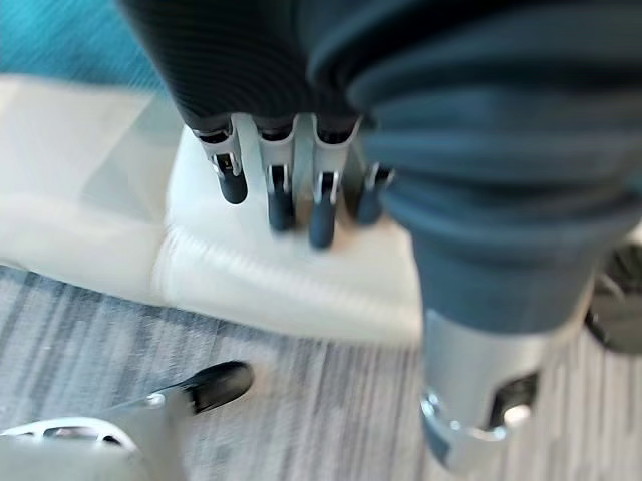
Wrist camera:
Question: Find the real distance, not the image one, between the spot at pixel (505, 428) and the spot at pixel (172, 75). Say it as you would aloud.
Answer: One hundred fifteen millimetres.

Question: Depth of the spot at pixel (55, 386) from the viewer? Say it as you would aloud.
Answer: Four hundred ninety millimetres.

Question: depth from camera for the spot at pixel (169, 270)
Say it as you would aloud.
Answer: Two hundred one millimetres.

Question: Looking at this photo, what's the depth of the spot at pixel (406, 438)? Say it as you would aloud.
Answer: Six hundred twenty-six millimetres.

Question: how far away is the spot at pixel (505, 428) from the camera in this shot
Say it as you would aloud.
Answer: Seventy-five millimetres.

